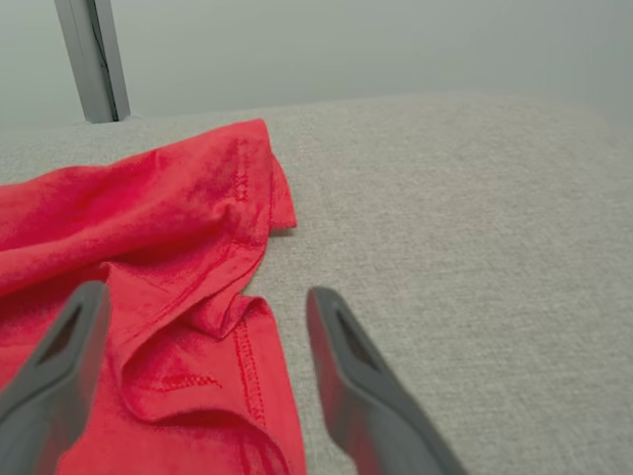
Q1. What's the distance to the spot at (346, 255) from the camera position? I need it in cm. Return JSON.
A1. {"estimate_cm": 23.4}

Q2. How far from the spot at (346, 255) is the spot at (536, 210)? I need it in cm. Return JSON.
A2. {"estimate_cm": 10.6}

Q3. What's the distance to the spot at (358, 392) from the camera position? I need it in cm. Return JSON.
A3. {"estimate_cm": 8.1}

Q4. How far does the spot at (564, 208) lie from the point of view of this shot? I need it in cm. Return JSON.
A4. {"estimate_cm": 27.9}

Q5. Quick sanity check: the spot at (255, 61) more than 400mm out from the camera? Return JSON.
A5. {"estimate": true}

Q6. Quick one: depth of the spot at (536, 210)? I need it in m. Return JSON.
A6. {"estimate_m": 0.276}

